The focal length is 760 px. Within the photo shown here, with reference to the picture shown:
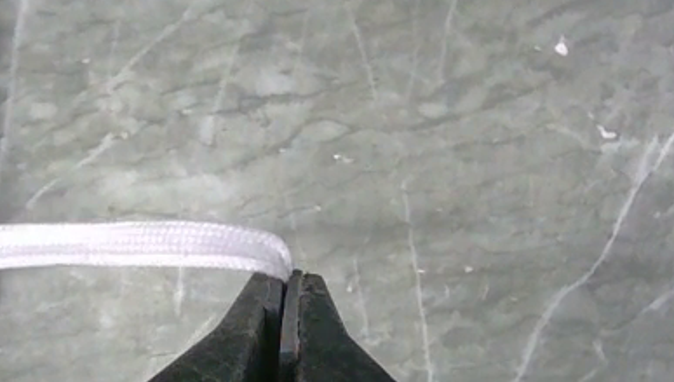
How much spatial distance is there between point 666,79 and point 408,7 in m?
0.094

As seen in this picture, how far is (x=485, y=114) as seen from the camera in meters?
0.271

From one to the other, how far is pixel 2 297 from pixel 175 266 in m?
0.073

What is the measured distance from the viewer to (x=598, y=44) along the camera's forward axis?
0.263 metres

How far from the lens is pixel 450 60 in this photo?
0.872ft

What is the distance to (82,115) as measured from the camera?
10.79 inches

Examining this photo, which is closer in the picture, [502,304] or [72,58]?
[72,58]

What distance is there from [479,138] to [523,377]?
0.102 meters

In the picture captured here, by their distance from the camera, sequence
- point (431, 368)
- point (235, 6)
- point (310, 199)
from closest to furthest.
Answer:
point (235, 6) → point (310, 199) → point (431, 368)

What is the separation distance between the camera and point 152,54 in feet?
0.876

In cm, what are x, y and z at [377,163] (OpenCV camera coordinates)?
(1.5, -1.0, 27.8)

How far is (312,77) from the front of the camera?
268mm

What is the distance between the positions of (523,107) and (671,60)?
53mm

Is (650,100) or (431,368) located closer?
(650,100)

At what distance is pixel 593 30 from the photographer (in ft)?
0.858

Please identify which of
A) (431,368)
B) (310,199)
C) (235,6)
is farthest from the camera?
(431,368)

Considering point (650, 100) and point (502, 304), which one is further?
point (502, 304)

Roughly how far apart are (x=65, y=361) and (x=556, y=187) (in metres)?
0.207

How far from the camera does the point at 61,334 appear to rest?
0.303m

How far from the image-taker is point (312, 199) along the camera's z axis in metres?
0.283

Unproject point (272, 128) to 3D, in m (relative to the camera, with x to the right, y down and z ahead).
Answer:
(-0.024, -0.023, 0.274)

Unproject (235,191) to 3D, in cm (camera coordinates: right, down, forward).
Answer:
(-3.8, 0.0, 28.2)

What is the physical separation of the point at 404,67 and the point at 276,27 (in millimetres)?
47
